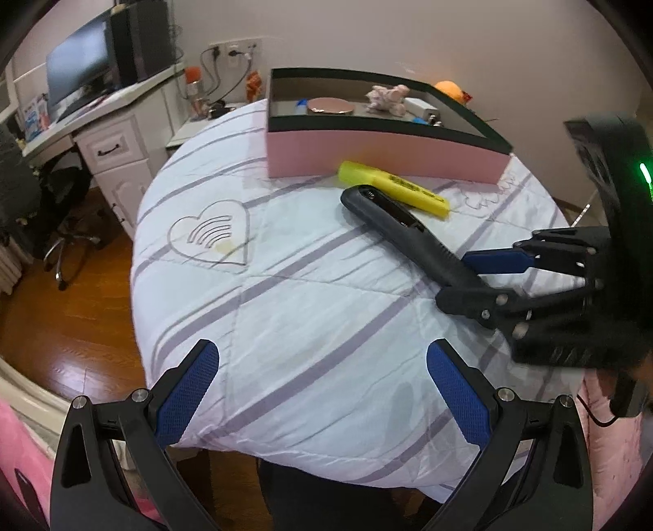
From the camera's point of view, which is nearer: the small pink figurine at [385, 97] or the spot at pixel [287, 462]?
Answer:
The spot at pixel [287, 462] is in front.
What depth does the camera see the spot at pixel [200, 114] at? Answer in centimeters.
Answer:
Estimated at 87.1 cm.
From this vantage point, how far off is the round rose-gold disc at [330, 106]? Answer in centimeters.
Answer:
I'd estimate 19.7 cm.
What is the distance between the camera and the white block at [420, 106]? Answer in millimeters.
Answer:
322 mm from the camera.
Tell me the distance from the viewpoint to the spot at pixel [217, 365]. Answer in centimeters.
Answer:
10.7 cm from the camera.
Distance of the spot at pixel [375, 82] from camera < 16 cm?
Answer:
no
